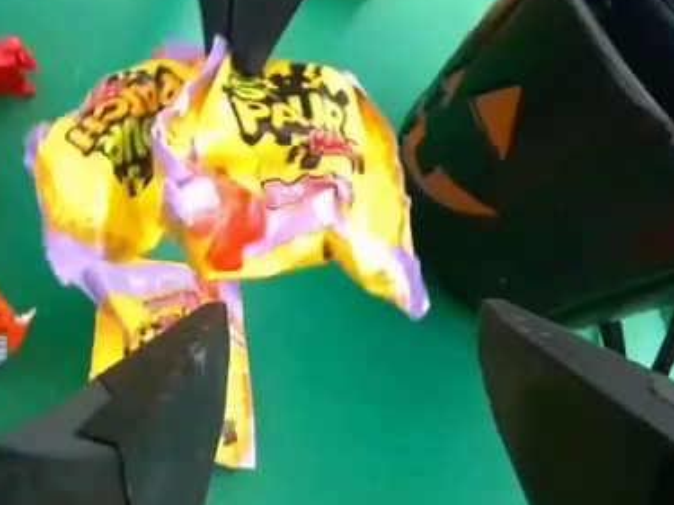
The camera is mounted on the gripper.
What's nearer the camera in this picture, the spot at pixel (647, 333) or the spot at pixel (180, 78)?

the spot at pixel (180, 78)

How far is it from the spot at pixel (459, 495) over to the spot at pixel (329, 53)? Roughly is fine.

10in

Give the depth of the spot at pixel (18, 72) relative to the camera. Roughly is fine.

9in

